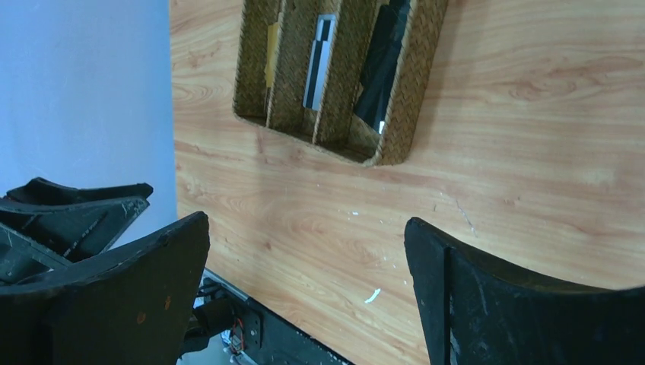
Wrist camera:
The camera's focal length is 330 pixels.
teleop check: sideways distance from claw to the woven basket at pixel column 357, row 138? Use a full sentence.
For the fingers to line up with the woven basket at pixel column 357, row 138, the hand should shift 5.1 cm right.
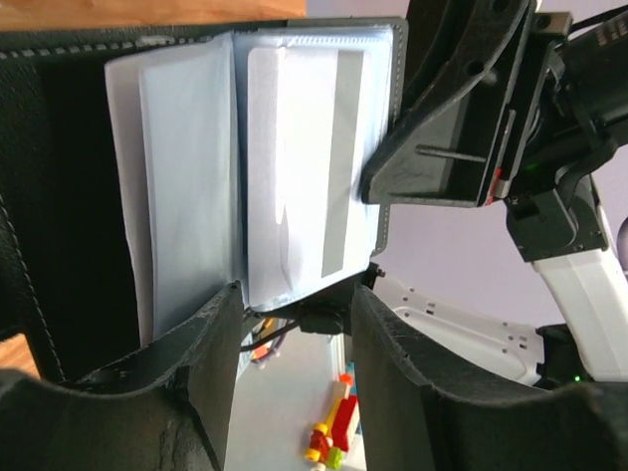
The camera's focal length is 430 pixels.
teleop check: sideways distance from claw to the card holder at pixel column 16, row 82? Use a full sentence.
For the fingers to line up with the card holder at pixel column 16, row 82, the hand should shift 5.4 cm left.
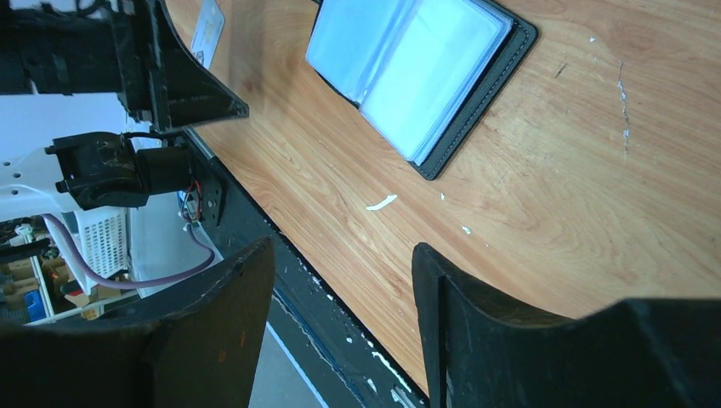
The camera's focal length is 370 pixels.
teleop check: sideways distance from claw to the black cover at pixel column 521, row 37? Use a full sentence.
For the fingers to line up with the black cover at pixel column 521, row 37, the hand should shift 9.0 cm right.
